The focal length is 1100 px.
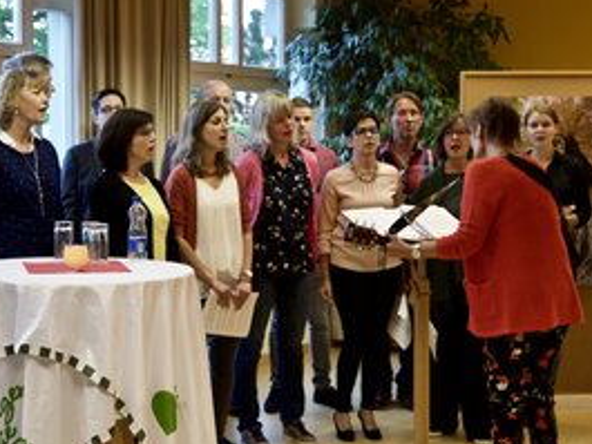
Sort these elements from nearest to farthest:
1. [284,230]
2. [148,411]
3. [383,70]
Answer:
1. [148,411]
2. [284,230]
3. [383,70]

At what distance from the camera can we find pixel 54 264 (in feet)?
10.6

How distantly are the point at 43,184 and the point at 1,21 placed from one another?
1807mm

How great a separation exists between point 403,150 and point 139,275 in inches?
105

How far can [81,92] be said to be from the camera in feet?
18.6

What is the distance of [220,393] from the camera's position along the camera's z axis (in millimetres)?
4486

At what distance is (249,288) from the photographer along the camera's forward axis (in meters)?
4.44

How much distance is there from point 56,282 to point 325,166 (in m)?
2.90

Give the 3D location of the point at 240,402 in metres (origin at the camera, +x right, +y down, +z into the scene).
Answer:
(-0.26, 0.82, 4.97)

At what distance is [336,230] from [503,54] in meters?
3.45

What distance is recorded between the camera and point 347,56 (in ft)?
23.7

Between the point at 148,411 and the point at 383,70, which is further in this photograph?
the point at 383,70

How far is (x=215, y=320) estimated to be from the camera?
434 centimetres

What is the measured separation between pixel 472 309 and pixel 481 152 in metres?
0.56

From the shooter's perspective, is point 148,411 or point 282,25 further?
point 282,25

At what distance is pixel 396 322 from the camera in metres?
5.29

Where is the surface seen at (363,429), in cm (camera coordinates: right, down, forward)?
(32, 99, 525)

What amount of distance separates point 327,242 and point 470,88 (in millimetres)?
1185

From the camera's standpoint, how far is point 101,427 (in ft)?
9.34

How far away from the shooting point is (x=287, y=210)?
15.8 feet

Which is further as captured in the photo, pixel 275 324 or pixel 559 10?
pixel 559 10

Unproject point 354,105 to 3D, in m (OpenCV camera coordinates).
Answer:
(0.38, -0.76, 7.28)

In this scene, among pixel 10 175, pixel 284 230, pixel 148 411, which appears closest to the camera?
pixel 148 411
